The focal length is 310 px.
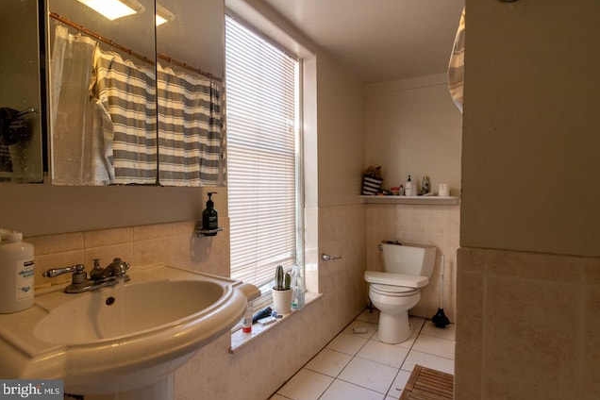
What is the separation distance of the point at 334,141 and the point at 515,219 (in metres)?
2.11

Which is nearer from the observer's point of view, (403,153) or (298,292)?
(298,292)

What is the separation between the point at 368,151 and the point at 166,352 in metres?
2.97

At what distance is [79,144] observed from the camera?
1.02 meters

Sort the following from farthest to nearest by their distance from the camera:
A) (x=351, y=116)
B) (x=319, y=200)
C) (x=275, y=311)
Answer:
(x=351, y=116)
(x=319, y=200)
(x=275, y=311)

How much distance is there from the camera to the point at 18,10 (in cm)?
90

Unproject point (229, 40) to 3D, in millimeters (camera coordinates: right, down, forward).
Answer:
(-407, -926, 1767)

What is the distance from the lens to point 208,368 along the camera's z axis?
145 cm

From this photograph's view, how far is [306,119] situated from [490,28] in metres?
1.85

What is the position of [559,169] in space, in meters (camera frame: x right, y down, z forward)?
(0.48, -0.06, 0.57)

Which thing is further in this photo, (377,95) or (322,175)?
(377,95)

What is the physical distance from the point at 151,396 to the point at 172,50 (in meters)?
1.28

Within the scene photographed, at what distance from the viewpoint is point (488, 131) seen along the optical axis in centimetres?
62

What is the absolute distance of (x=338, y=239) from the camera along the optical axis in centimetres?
266

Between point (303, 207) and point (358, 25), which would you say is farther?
point (303, 207)

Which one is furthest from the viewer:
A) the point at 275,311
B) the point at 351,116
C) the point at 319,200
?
the point at 351,116

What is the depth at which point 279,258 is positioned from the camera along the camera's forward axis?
2.23 m

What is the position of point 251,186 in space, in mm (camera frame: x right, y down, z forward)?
(-310, -88, 1949)

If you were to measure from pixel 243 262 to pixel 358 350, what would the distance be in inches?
49.4

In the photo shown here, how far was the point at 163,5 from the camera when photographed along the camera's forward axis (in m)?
1.27

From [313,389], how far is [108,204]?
165 cm

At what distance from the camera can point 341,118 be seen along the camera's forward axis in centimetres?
278

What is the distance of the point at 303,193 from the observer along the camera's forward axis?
243 cm
